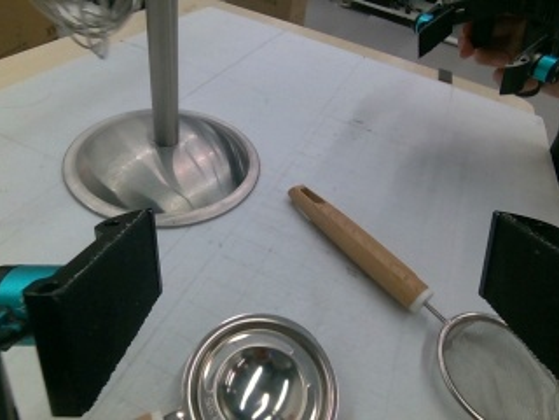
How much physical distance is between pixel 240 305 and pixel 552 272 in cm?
17.1

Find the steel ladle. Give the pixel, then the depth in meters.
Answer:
(261,377), 0.177 meters

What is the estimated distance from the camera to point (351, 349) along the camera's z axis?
212 mm

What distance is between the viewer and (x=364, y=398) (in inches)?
7.60

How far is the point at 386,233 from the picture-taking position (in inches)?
11.25

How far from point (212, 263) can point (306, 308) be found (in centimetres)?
6.5

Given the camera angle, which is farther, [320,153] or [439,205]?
[320,153]

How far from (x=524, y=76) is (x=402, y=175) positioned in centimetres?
12.2

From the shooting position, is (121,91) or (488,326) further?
(121,91)

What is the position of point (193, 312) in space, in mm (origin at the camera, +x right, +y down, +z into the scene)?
(-48, 57, 212)

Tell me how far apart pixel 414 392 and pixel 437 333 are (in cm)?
4.4

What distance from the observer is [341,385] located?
0.20m

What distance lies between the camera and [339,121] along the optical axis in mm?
395

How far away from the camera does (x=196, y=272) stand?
23.2 cm

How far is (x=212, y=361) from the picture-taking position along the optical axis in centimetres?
18.1

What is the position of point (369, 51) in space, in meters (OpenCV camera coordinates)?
(0.144, -0.253, 0.600)

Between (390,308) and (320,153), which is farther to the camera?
(320,153)

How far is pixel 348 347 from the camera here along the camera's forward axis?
0.696ft
